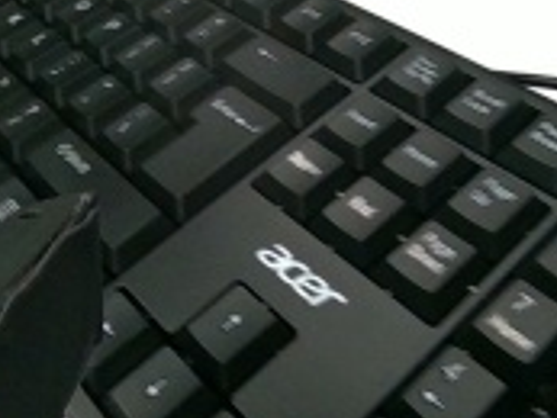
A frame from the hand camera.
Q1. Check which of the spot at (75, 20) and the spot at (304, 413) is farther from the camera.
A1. The spot at (75, 20).

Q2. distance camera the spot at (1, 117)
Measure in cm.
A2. 19.8 cm.

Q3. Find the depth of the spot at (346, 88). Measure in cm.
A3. 18.1 cm.

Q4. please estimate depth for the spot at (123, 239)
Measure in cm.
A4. 16.0 cm.

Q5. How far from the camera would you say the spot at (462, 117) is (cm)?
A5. 16.2 cm.

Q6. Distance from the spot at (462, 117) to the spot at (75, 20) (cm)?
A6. 12.8 cm.

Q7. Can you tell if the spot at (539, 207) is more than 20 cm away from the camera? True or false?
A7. False.

